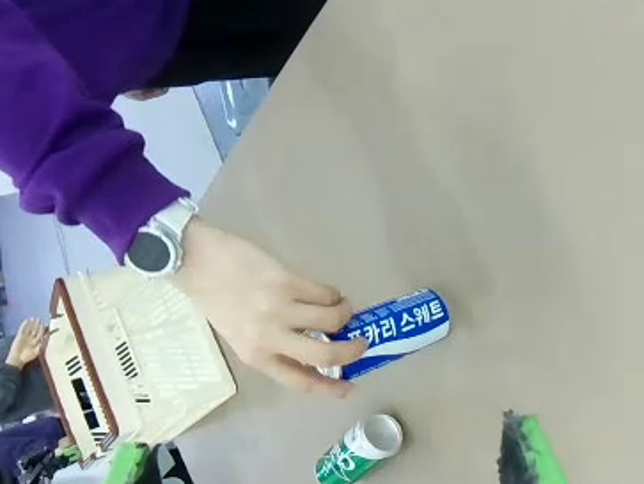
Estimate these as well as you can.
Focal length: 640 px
Along the camera's viewing axis, point (137, 366) is 0.894 m out.
The depth of point (7, 353) is 1.891 m.
Of point (481, 43) and point (309, 185), the one with the larger depth is point (309, 185).
The camera is separated from point (446, 468) by 0.614 m.
Of point (9, 62) and point (378, 288), the shallower in depth is point (9, 62).
